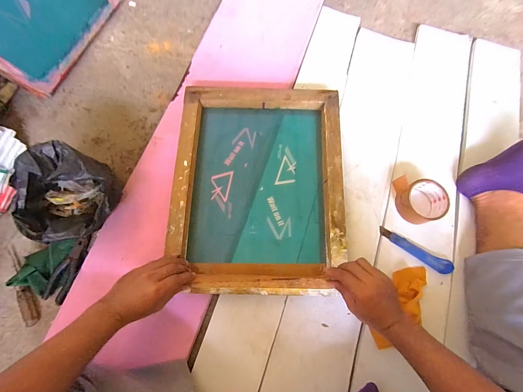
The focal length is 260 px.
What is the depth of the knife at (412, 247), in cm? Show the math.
Edge pixels: (379, 233), (453, 271)
Actual size across the view ≈ 18.1 cm
Size in pixels = √((453 − 379)² + (271 − 233)²) = 83 px
Distance from the camera = focal length × actual size ÷ size in pixels = 260 × 18.1 ÷ 83 = 56.7 cm
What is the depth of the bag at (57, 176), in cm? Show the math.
Edge pixels: (9, 184), (119, 184)
Actual size across the view ≈ 21.9 cm
Size in pixels = 119 − 9 = 110 px
Distance from the camera = focal length × actual size ÷ size in pixels = 260 × 21.9 ÷ 110 = 51.8 cm
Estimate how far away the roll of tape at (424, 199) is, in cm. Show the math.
Edge pixels: (394, 199), (449, 199)
Actual size across the view ≈ 12.3 cm
Size in pixels = 449 − 394 = 55 px
Distance from the camera = focal length × actual size ÷ size in pixels = 260 × 12.3 ÷ 55 = 58.1 cm
